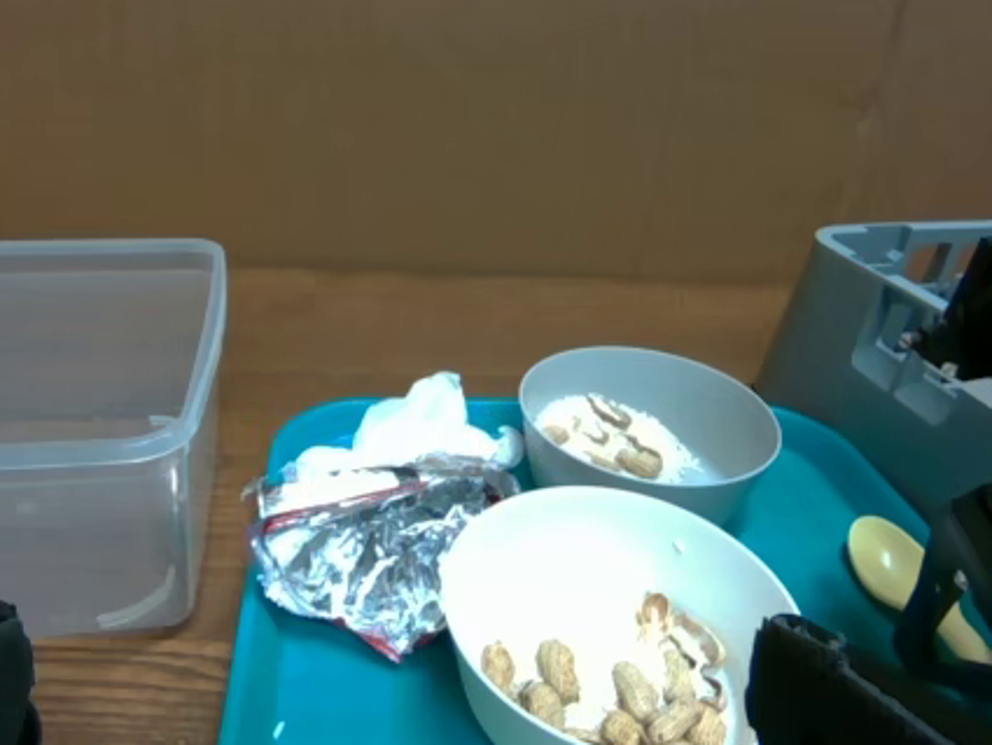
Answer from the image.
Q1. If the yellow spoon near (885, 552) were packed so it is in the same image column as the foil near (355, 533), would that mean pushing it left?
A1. Yes.

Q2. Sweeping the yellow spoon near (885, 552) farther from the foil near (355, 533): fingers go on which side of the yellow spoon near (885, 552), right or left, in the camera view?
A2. Left.

